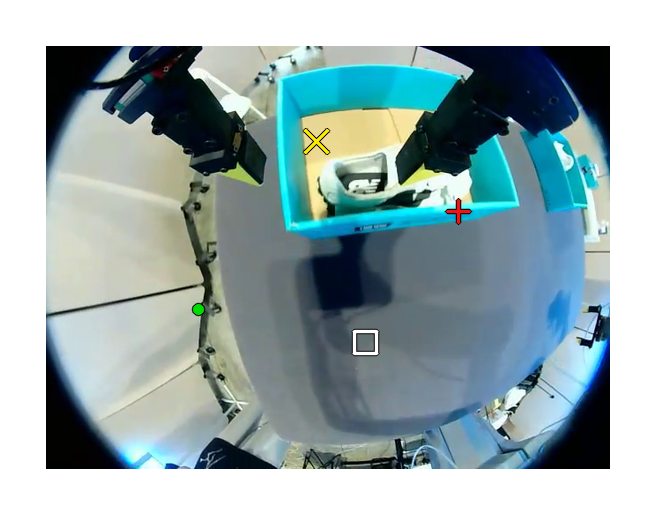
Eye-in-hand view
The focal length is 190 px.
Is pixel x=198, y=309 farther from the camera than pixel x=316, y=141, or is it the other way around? Pixel x=198, y=309.
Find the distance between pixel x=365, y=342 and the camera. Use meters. About 0.348m.
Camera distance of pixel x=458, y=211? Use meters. About 0.206m.
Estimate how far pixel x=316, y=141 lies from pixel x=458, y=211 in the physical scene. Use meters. About 0.309m.
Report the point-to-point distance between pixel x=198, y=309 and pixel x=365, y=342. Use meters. About 1.311m.
